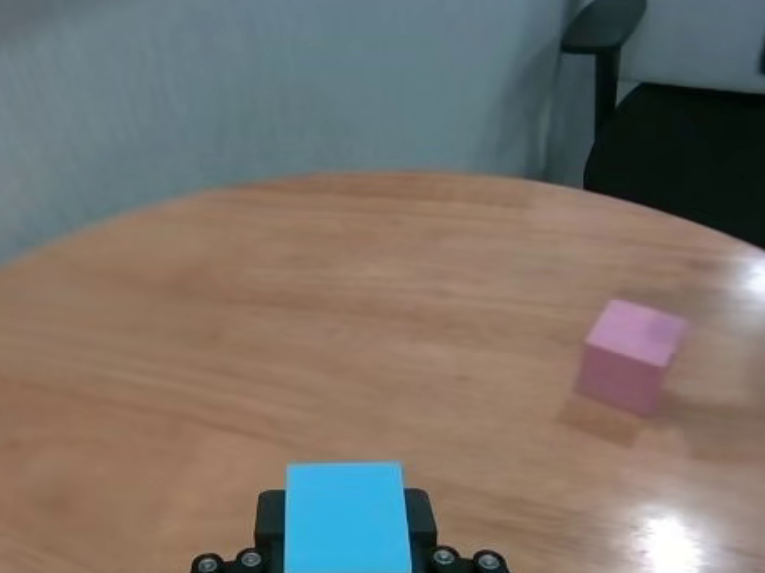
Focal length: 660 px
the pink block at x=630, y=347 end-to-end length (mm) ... 42
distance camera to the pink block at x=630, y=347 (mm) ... 252
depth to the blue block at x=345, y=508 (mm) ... 159
